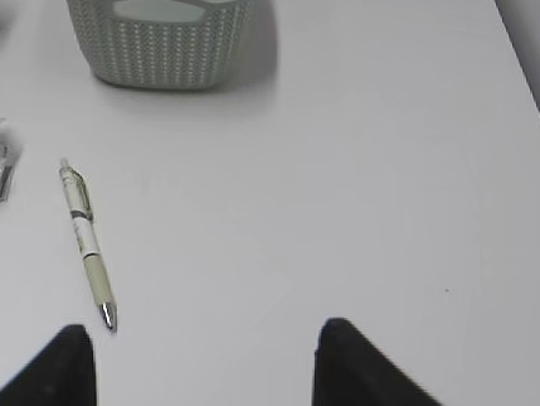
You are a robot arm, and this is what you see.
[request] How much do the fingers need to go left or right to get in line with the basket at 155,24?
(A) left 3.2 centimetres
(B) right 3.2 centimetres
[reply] (A) left 3.2 centimetres
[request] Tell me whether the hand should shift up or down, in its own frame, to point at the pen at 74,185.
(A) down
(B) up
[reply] (A) down
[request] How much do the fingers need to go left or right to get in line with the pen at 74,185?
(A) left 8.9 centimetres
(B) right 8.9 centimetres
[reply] (A) left 8.9 centimetres
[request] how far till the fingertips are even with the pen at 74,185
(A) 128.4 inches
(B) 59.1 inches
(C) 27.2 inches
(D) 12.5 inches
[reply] (D) 12.5 inches
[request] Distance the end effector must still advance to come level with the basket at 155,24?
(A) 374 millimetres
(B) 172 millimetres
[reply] (A) 374 millimetres
